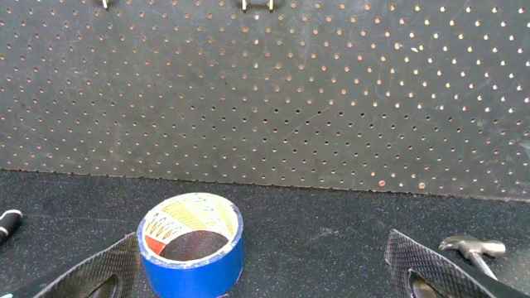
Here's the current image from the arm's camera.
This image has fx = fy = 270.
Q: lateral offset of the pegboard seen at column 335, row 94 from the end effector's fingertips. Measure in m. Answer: Right: 0.079 meters.
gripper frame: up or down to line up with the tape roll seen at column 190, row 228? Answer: Down.
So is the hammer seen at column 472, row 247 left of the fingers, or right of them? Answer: Right.
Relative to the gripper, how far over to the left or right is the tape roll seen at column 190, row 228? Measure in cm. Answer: Left: 8.2 centimeters.
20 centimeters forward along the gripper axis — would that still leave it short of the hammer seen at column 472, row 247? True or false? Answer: False.
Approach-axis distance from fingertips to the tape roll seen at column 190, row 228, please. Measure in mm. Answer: 144 millimeters.
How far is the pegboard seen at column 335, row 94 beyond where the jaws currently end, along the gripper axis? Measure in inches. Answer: 9.2 inches.
